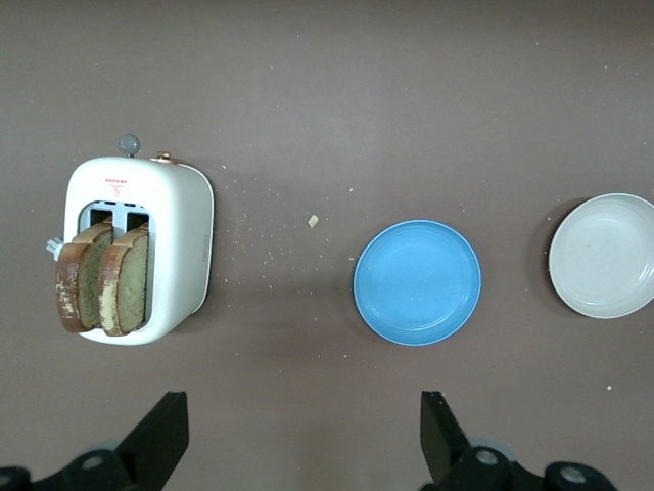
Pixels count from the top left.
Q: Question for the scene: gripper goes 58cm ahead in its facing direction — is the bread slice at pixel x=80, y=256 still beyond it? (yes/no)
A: No.
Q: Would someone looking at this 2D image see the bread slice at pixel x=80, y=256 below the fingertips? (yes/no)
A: No.
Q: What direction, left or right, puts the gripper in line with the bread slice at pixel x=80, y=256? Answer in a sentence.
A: Relative to my fingers, the bread slice at pixel x=80, y=256 is on my left.
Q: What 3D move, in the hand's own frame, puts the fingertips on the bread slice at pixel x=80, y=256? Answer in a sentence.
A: In the gripper frame, the offset from the fingertips to the bread slice at pixel x=80, y=256 is 24.0cm to the left, 3.6cm up and 23.1cm forward.
